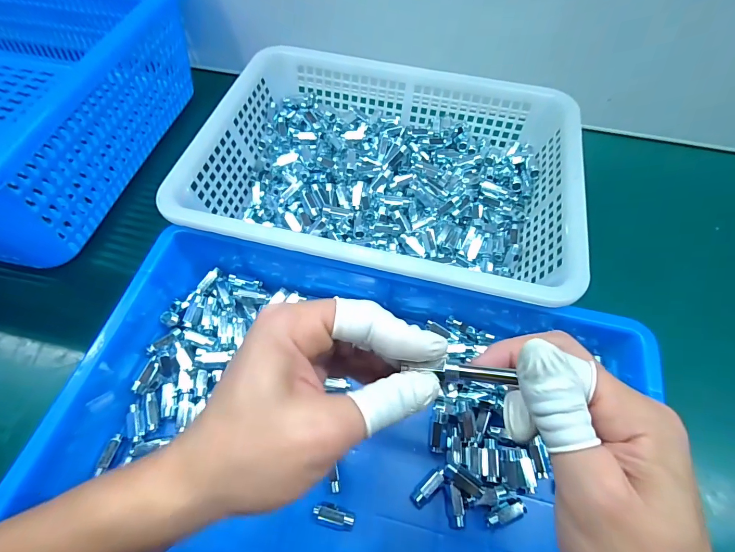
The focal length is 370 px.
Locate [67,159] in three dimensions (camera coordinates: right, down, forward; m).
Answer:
(-0.243, -0.094, 0.298)

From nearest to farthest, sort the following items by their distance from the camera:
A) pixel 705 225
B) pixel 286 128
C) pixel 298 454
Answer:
pixel 298 454, pixel 286 128, pixel 705 225

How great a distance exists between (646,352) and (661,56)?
0.765 meters

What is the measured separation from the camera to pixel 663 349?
93.1cm

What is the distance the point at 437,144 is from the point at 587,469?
1.037ft

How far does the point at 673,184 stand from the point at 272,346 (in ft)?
3.138

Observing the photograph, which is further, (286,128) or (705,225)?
(705,225)

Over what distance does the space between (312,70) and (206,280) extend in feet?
0.796

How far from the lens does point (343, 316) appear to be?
161 millimetres

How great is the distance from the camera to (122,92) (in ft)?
1.094

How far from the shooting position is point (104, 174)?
341 mm

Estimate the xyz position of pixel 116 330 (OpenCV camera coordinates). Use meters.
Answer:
(-0.171, 0.037, 0.251)

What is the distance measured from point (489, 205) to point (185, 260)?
0.275 m

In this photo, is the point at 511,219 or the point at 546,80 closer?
the point at 511,219

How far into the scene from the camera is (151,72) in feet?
1.201

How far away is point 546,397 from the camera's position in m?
0.145

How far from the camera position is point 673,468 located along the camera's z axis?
0.134 m

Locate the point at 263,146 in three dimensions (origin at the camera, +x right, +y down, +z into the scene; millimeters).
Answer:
(-106, -132, 375)

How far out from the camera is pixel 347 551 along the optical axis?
0.238 metres

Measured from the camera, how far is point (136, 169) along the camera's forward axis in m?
0.388

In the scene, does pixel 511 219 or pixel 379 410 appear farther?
pixel 511 219

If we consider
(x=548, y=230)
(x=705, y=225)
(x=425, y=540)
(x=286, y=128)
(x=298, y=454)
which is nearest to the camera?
(x=298, y=454)

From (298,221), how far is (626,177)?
86.9 cm
